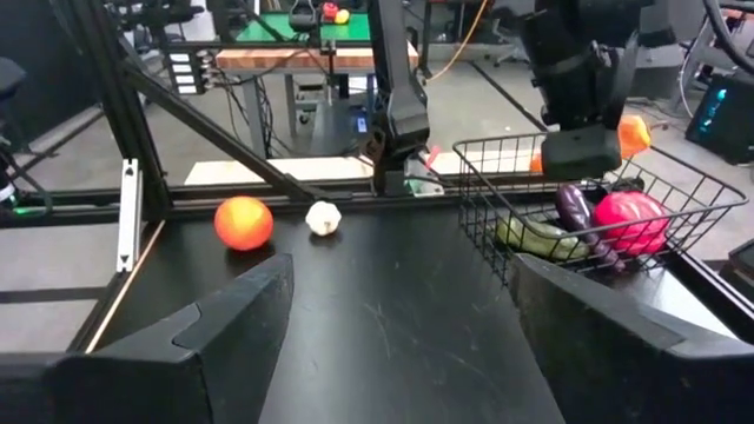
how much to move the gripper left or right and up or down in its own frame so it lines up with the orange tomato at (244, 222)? 7.1 inches to the left; 5.2 inches down
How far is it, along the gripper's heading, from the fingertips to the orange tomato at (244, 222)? 14.3 inches
